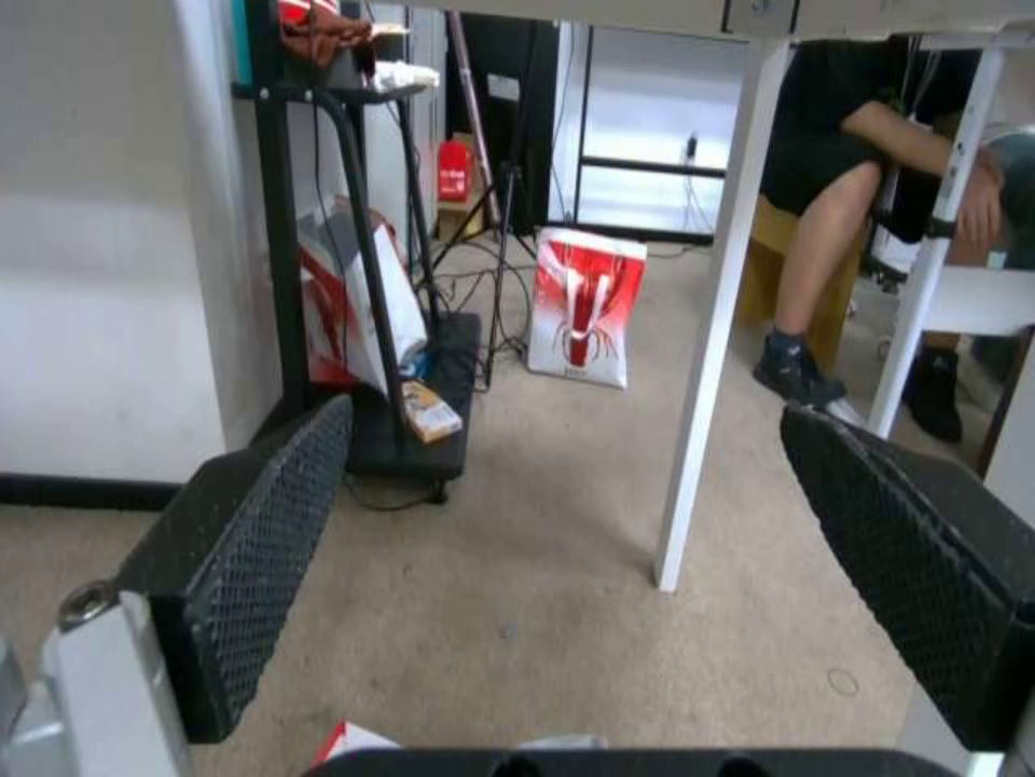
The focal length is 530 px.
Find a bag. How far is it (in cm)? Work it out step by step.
Location: (588, 273)
Edges: (534, 299), (630, 313)
Span in the image = √((630 − 534)² + (313 − 299)²) = 97 px
Actual span ≈ 27.3 cm
Distance = focal length × actual span / span in the image = 530 × 27.3 / 97 = 149.2 cm
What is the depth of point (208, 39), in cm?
83.5
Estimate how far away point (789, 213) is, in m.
1.672
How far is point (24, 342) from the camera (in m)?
0.876
